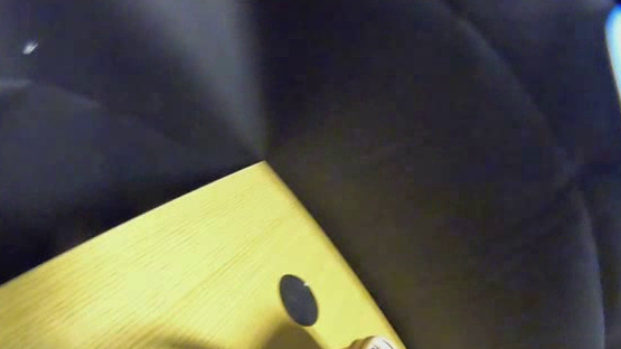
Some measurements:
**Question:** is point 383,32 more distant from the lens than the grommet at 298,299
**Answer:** no

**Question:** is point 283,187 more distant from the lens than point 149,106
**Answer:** yes

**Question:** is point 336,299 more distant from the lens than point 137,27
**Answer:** yes

